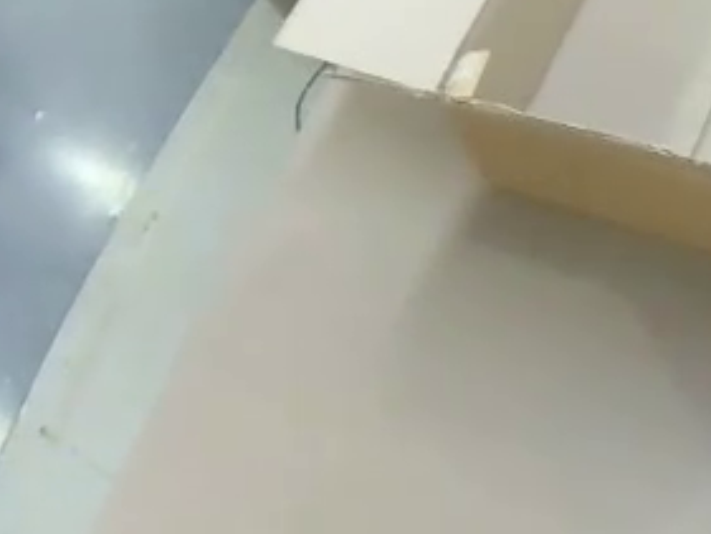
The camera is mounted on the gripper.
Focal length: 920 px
A string stretched from point (112, 1) to point (411, 482) would measure 2186 millimetres.
Looking through the camera, point (411, 482) is about 559 millimetres away.
The Euclidean distance from point (279, 507) to point (421, 168) measures 255 millimetres.
The camera sees point (279, 507) at a depth of 591 millimetres.
Point (150, 180) sits 2066 millimetres from the camera.
The camera sees point (421, 168) at a depth of 651 millimetres.
Depth-wise, of point (112, 1) and point (155, 474), the nearer is point (155, 474).
Point (150, 180) and point (155, 474) sit about 1500 millimetres from each other.
